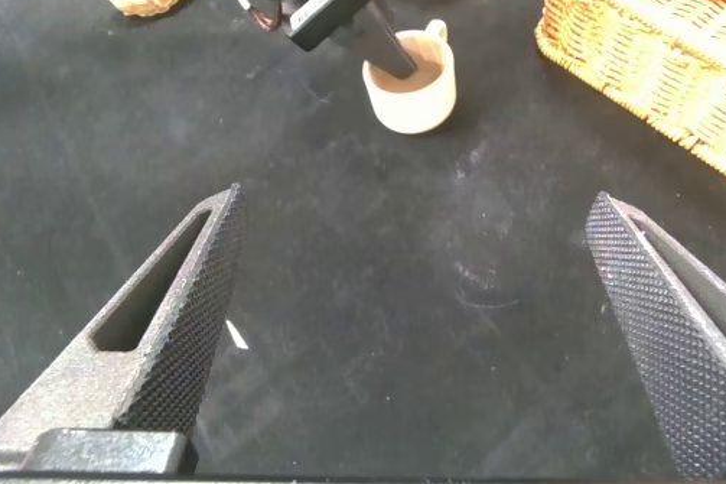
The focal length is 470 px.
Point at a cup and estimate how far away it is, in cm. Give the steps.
Location: (409, 101)
Endpoints: (369, 96), (453, 68)
Size in the image = sqrt((453 - 369)^2 + (96 - 68)^2) = 89 px
Real size ≈ 5.3 cm
Distance = focal length * real size / size in the image = 470 * 5.3 / 89 = 28.0 cm
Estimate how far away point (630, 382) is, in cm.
22.5
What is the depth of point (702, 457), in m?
0.081
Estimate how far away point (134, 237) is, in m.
0.317
